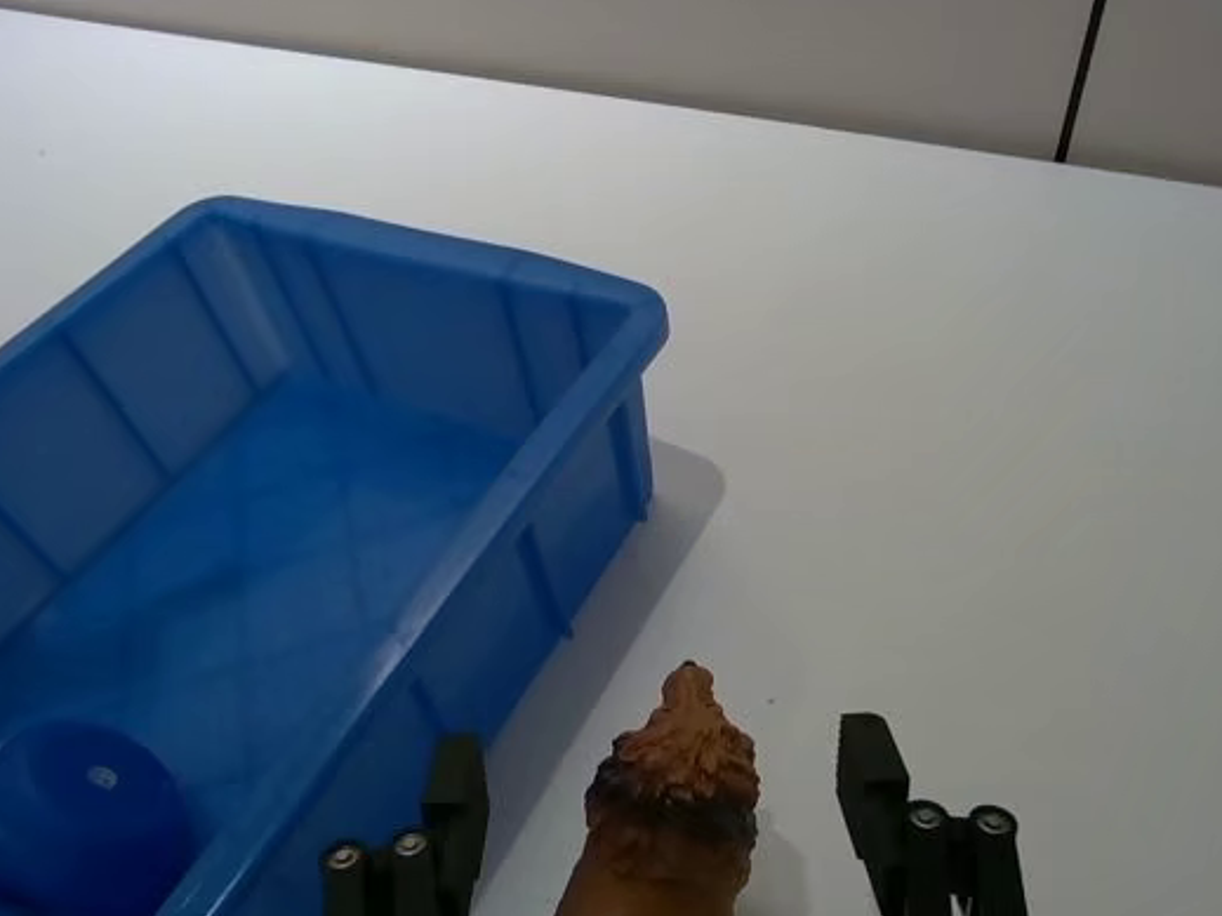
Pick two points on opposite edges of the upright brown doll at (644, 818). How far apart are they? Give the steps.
Real size ≈ 3.2 cm
Edge pixels: (584, 802), (754, 848)
Size in the image = √((754 - 584)² + (848 - 802)²) = 176 px
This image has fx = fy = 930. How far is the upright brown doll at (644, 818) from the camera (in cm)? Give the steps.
Depth = focal length × real size / size in the image = 930 × 3.2 / 176 = 16.9 cm
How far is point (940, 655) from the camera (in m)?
0.246
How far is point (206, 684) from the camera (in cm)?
26.6
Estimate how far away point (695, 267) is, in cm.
37.3
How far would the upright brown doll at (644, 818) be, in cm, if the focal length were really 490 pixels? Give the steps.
Depth = focal length × real size / size in the image = 490 × 3.2 / 176 = 8.9 cm
